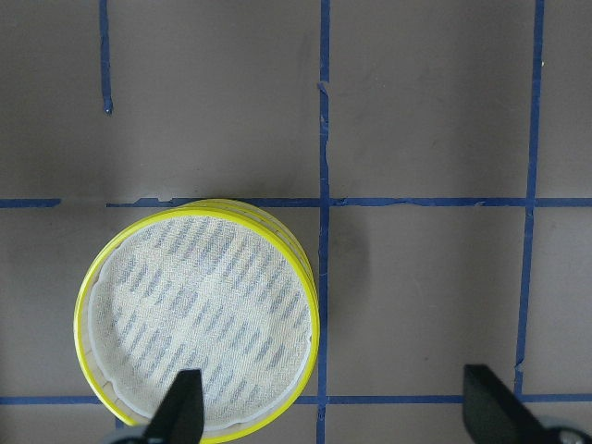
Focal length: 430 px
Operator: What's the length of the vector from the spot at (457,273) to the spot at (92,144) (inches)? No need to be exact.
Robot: 17 in
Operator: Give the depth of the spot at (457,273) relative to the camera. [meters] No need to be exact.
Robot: 0.50 m
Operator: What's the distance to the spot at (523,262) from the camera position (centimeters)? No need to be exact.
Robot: 50 cm
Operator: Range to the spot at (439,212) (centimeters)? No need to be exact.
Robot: 49 cm
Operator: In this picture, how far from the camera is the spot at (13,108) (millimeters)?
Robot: 474 mm
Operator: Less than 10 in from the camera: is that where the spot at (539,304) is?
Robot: no
